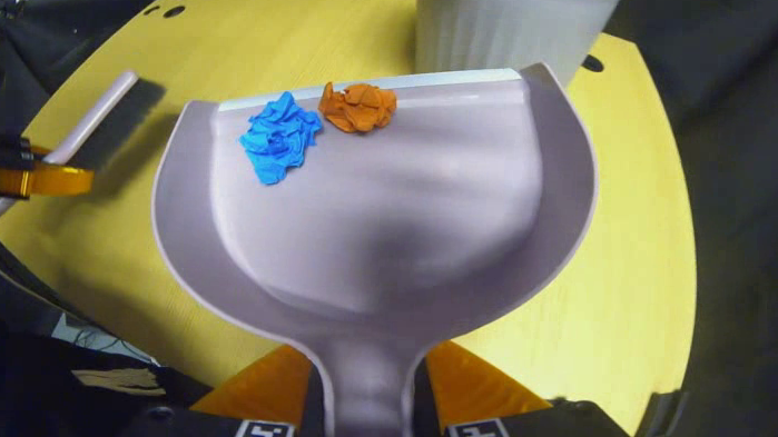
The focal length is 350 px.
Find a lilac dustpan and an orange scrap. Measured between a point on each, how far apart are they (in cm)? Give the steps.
Lilac dustpan: at (384, 214), depth ~ 15.5 cm
Orange scrap: at (357, 106), depth ~ 17.2 cm
Offset across the image ~ 6.0 cm
Depth offset = 17.2 - 15.5 = 1.7 cm
Straight-line distance = sqrt(offset across the image**2 + depth offset**2) = sqrt(6.0**2 + 1.7**2) = 6.2 cm
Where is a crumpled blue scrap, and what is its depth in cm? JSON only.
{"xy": [278, 135], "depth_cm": 17.5}
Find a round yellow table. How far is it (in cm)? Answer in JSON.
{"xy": [640, 270], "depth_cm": 24.0}
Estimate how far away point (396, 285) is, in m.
0.140
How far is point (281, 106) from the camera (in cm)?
17.8
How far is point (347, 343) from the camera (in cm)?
11.0
